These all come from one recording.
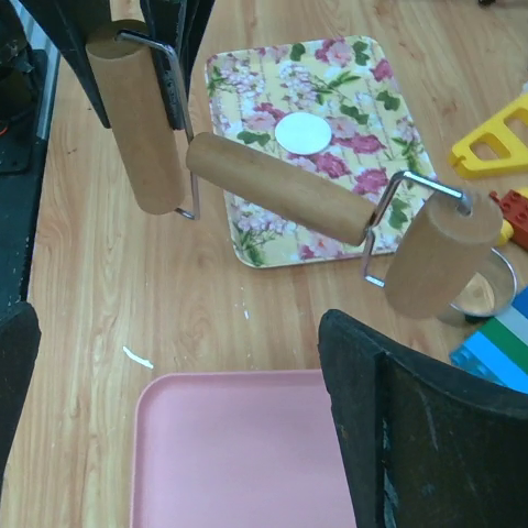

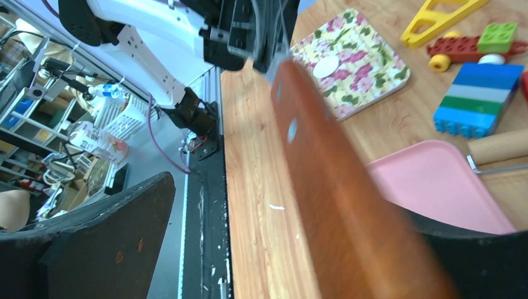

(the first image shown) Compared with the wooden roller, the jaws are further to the left in the image.
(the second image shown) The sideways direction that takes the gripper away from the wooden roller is left.
